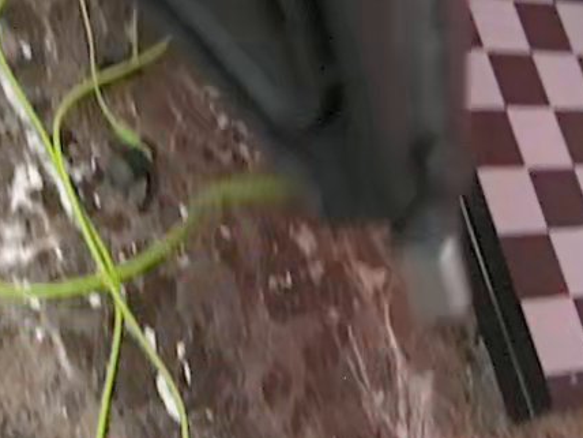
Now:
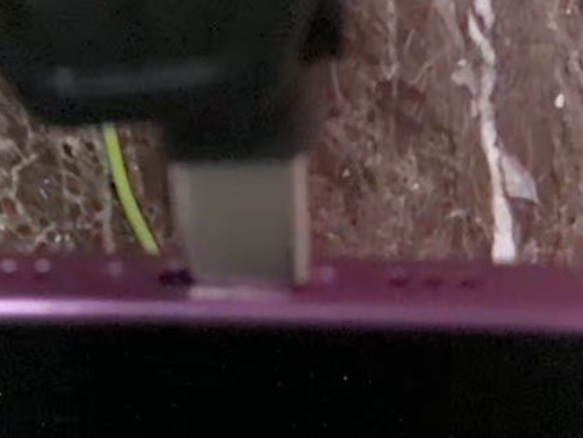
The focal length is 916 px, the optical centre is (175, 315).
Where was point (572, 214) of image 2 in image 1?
out of view
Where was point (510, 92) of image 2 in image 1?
out of view
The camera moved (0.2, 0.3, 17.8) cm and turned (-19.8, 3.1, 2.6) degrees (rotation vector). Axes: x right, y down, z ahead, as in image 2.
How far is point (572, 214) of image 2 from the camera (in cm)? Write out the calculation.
Same point in image 1: out of view, so can't triangulate
Estimated depth: about 22.6 cm
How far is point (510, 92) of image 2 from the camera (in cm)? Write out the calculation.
Same point in image 1: out of view, so can't triangulate
Estimated depth: about 22.0 cm
